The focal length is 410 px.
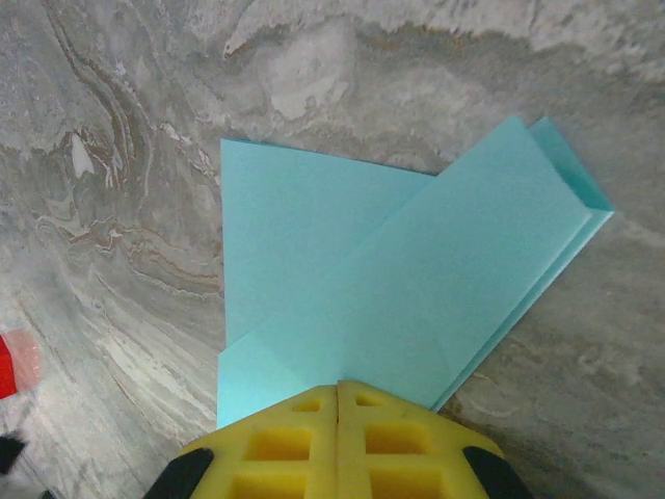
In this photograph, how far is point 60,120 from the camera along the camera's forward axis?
17.4 centimetres

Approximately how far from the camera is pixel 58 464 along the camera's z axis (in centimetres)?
36.6

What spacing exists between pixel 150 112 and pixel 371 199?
3.37 inches

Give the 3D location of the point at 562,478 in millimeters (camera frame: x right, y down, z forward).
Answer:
(37, 37, 65)

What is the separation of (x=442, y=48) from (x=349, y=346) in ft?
0.20

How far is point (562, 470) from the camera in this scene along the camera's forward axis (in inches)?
2.56

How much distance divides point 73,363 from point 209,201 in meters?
0.21

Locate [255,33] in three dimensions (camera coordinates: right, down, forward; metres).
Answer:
(-0.017, -0.047, 0.088)

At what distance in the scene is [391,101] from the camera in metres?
0.07

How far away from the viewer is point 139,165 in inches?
5.36

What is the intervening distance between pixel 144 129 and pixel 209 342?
71 millimetres

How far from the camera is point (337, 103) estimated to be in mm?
78

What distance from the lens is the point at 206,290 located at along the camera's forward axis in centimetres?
12.6

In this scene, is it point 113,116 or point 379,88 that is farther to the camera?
point 113,116

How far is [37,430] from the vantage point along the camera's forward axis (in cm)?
40.3

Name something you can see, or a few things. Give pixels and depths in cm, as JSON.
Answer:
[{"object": "paper plane", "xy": [416, 281], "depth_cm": 7.4}]

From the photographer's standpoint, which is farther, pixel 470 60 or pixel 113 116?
pixel 113 116

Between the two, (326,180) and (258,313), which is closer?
(326,180)
